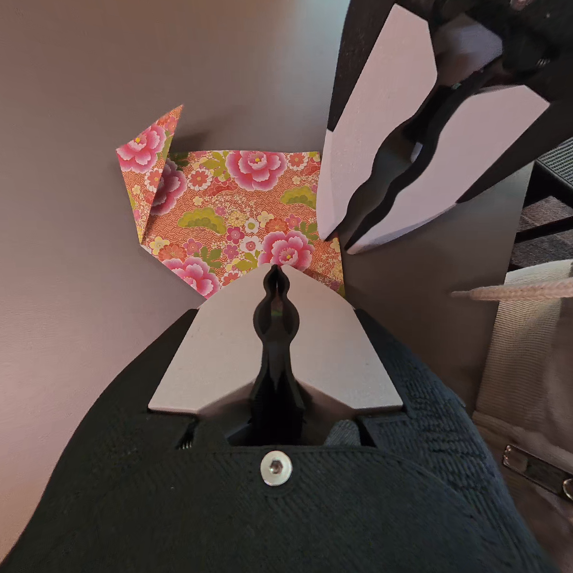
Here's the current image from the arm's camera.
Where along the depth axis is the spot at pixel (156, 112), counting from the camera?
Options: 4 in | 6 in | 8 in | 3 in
6 in
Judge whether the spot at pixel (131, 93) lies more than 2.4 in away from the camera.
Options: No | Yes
Yes
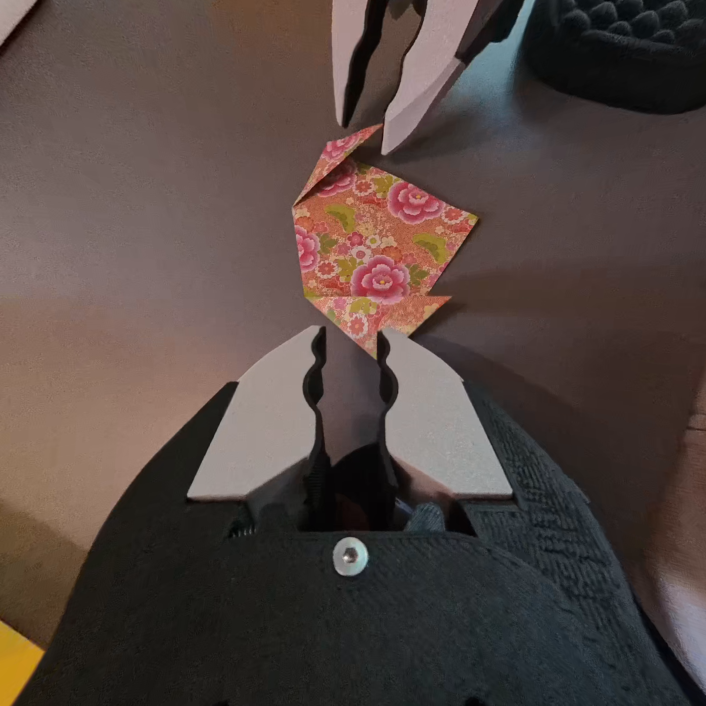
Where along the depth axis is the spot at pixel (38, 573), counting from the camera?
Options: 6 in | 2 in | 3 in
6 in
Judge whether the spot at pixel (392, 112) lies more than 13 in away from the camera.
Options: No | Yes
No
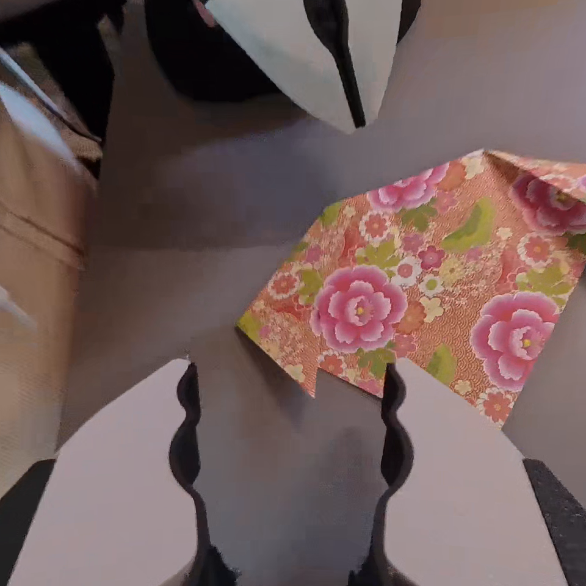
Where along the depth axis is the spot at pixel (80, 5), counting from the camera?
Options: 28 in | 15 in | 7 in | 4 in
15 in
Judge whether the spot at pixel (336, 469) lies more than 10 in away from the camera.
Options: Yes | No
No
